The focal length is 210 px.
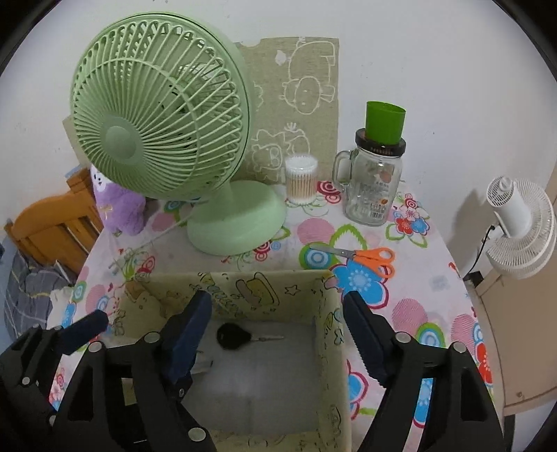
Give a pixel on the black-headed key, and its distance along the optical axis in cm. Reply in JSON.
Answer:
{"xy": [240, 336], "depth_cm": 21.8}

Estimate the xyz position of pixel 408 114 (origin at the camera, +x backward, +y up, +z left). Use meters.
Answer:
(-0.310, 0.243, -0.260)

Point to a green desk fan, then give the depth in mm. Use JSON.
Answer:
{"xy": [166, 139], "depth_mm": 138}

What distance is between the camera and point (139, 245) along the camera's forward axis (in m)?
0.346

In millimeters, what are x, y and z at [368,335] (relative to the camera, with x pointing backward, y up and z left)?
(-78, -41, -39)

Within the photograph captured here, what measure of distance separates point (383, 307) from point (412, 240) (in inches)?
5.34

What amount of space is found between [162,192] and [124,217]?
0.739 feet

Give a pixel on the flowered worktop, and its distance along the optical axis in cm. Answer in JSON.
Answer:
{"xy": [410, 313], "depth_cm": 22.1}

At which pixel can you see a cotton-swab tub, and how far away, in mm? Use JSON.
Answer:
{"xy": [301, 179], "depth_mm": 335}

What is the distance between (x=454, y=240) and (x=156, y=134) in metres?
0.893

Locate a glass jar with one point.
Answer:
(374, 188)

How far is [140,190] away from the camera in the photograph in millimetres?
192

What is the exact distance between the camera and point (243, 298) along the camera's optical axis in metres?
0.190

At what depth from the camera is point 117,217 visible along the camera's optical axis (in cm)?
33.0

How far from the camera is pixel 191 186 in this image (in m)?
0.200

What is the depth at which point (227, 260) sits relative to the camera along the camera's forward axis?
307mm

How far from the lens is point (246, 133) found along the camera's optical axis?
0.537ft

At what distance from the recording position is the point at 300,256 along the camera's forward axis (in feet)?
0.984

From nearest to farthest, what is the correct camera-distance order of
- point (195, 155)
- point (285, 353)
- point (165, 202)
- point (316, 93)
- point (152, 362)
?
point (152, 362) → point (195, 155) → point (285, 353) → point (316, 93) → point (165, 202)

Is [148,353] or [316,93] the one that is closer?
[148,353]

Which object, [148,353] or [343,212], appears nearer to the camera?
[148,353]

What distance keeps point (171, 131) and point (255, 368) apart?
23.5 centimetres
